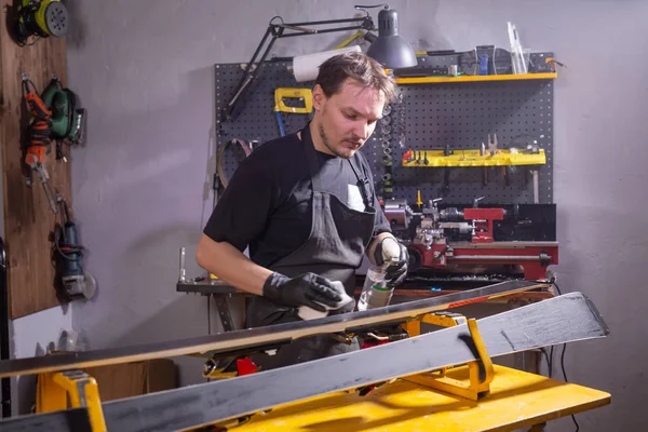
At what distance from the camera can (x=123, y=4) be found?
3527mm

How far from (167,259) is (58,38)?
4.30 feet

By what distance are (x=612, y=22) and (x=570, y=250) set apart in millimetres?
1114

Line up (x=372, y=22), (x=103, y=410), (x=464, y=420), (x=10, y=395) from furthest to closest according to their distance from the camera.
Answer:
1. (x=372, y=22)
2. (x=10, y=395)
3. (x=464, y=420)
4. (x=103, y=410)

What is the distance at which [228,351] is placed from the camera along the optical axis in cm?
125

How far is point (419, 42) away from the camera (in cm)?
332

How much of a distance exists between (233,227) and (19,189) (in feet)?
5.73

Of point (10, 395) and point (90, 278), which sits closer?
point (10, 395)

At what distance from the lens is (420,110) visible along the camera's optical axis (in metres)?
3.31

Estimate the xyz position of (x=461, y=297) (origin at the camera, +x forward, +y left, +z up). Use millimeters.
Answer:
(1585, -330, -195)

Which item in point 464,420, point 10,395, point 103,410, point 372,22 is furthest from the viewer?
point 372,22

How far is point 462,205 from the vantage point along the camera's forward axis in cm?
318

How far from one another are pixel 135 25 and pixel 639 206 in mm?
2728

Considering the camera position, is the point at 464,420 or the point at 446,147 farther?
the point at 446,147

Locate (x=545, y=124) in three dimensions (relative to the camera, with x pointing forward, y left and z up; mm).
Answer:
(3219, -1079, 443)

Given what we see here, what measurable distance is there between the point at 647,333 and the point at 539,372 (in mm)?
635

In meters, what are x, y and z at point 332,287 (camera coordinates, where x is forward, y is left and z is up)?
(1.56, -0.02, -0.17)

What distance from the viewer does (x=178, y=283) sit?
2.99 meters

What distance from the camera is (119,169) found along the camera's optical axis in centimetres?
355

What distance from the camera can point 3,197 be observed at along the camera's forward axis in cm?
298

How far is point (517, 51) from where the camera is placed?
3.12m

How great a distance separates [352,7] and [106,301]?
2.03 metres

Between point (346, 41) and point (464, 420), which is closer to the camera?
point (464, 420)
